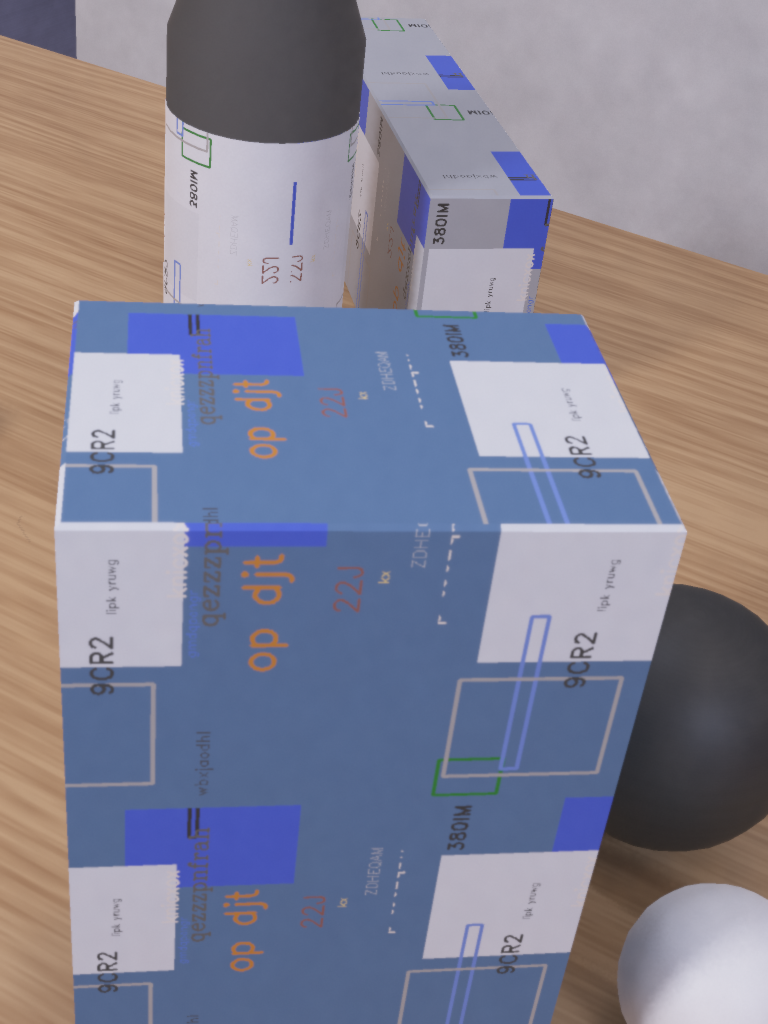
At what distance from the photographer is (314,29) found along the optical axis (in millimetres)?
416

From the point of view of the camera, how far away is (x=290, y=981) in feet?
0.879

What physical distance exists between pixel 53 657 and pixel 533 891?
0.193 meters

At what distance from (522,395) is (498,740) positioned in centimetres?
5.7

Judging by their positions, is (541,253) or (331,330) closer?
(331,330)

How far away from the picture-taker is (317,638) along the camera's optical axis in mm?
219

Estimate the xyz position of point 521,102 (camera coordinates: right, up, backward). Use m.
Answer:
(0.099, 0.296, -1.052)

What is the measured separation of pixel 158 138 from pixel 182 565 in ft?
1.797

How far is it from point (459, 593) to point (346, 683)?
24mm

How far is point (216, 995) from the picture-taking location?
268 millimetres

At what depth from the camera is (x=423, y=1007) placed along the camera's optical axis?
0.912 feet

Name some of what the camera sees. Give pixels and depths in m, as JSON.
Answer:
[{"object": "box", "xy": [344, 656], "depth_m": 0.221}]

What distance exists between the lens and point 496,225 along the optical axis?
1.599 ft

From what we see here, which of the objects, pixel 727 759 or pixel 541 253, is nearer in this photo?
pixel 727 759

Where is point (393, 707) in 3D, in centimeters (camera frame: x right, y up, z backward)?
(0.2, -3.1, -22.9)

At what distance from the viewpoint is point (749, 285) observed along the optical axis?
2.123 feet

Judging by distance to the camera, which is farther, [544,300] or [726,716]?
[544,300]

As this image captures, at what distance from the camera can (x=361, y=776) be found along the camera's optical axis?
9.36 inches
